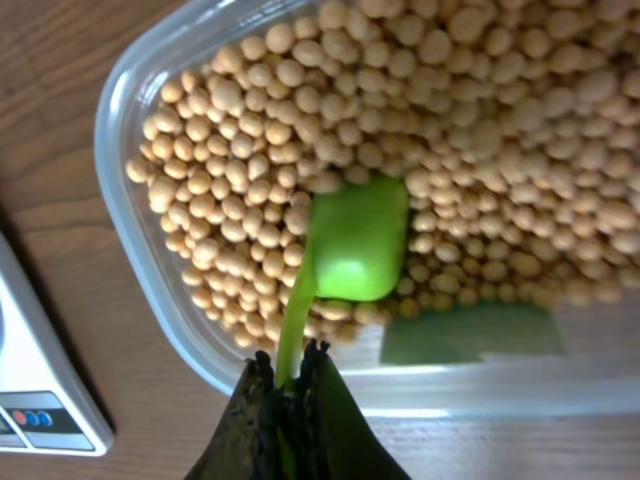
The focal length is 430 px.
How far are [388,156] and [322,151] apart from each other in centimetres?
1.8

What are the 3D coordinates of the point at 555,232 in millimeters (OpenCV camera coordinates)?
(63, -2, 123)

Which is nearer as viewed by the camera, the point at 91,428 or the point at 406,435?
the point at 406,435

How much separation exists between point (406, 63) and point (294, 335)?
7.1cm

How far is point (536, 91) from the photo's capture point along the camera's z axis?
110 millimetres

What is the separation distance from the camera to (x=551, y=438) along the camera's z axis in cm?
19.5

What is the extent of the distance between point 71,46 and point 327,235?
163 millimetres

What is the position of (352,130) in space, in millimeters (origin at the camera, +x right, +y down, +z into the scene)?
(8, -29, 116)

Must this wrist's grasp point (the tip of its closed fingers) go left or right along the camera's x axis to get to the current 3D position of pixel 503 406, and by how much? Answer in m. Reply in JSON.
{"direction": "right", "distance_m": 0.055}

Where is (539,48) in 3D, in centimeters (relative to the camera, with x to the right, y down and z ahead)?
(5.0, -4.4, 10.5)

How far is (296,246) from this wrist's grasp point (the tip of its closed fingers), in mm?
46

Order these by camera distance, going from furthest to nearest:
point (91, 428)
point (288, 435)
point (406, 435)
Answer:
point (91, 428) → point (406, 435) → point (288, 435)

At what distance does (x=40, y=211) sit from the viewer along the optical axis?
0.752 feet

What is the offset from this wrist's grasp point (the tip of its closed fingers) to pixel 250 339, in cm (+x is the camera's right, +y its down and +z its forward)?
(-1.3, -0.2, 4.6)

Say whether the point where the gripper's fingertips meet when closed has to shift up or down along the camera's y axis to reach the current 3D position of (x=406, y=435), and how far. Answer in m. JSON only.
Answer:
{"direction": "down", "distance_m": 0.061}

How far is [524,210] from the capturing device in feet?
0.40

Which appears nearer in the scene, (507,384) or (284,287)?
(507,384)

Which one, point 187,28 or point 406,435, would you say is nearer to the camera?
point 187,28

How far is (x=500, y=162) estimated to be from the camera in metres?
0.12

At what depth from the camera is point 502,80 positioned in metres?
0.11

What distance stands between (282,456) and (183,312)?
83 mm

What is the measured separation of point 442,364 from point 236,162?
0.263 ft

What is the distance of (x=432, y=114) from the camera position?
0.11 m

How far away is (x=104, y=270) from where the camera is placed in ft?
0.76

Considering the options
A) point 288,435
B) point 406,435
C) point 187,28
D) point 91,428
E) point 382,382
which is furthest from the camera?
point 91,428

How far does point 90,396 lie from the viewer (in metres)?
0.27

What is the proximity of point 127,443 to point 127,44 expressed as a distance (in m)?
0.25
